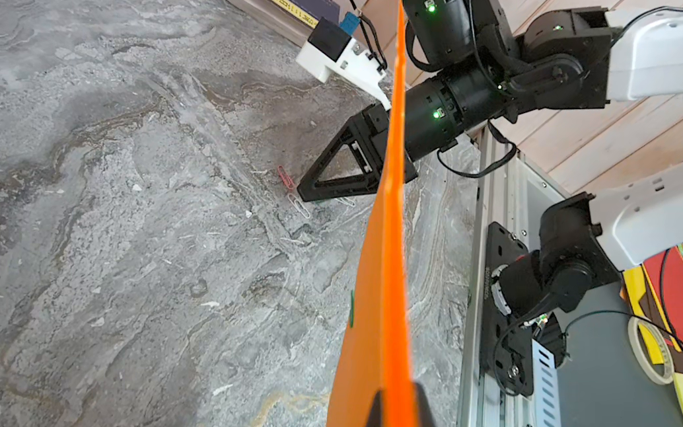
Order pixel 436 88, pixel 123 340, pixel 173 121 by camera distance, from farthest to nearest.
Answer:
pixel 173 121, pixel 436 88, pixel 123 340

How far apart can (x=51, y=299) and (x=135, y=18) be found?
0.25m

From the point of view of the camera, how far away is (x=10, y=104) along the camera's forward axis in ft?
1.08

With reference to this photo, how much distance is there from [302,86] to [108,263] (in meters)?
0.27

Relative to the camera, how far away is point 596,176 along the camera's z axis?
0.72 metres

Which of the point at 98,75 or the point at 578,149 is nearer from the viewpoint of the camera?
the point at 98,75

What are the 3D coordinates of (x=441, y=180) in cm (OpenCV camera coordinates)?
(13.3, -4.2, 56.4)

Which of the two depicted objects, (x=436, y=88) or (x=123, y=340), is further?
(x=436, y=88)

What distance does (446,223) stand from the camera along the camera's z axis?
528 millimetres

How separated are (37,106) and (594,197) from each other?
48.9cm

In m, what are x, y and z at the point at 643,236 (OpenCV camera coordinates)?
(0.284, 0.020, 0.388)

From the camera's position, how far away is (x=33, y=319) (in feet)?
0.94

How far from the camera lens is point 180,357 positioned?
1.041ft

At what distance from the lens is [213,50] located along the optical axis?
45.1 cm

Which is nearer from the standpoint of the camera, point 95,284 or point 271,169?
point 95,284

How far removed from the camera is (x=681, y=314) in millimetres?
716

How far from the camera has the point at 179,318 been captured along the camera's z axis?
327mm

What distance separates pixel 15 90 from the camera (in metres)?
0.34

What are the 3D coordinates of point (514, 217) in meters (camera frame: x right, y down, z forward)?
(0.249, 0.003, 0.612)

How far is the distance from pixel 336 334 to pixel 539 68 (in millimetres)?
257

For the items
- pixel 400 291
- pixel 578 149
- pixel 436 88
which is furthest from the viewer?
pixel 578 149

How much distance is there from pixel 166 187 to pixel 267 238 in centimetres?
8.6

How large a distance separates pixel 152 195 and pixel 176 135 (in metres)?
0.06
